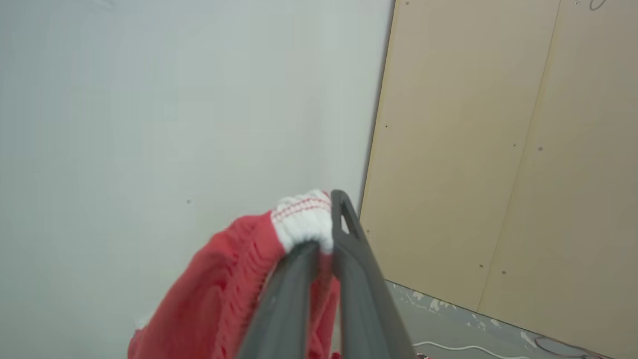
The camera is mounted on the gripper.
<question>How far is point 346,124 from me, looking through this camera (centimetres)?</question>
<answer>Roughly 103.4 cm.</answer>
<question>I need to know: is point 153,225 nearer the camera than point 406,225 is? Answer yes or no.</question>
<answer>Yes</answer>
<question>From where the camera stands, is point 428,276 or point 458,344 closer?</question>
<answer>Point 458,344, it seems.</answer>
<question>How far away does point 77,58 sit from the point where this was shot (centimetres)?</question>
<answer>35.8 cm.</answer>
<question>Please determine how far apart point 153,225 and point 406,225 are. Use centimetres.</question>
<answer>About 96.8 cm, straight-line.</answer>
<question>What is the Euclidean distance between point 458,344 and point 346,124 (centimetres)?</question>
<answer>Around 94.3 cm.</answer>
<question>How far does point 498,72 lie from the point of view of this shot (centimetres)?</question>
<answer>It's about 87.1 cm away.</answer>
<question>So how far is point 498,72 from point 77,58 (centimetres)?</question>
<answer>Best guess: 105.6 cm.</answer>
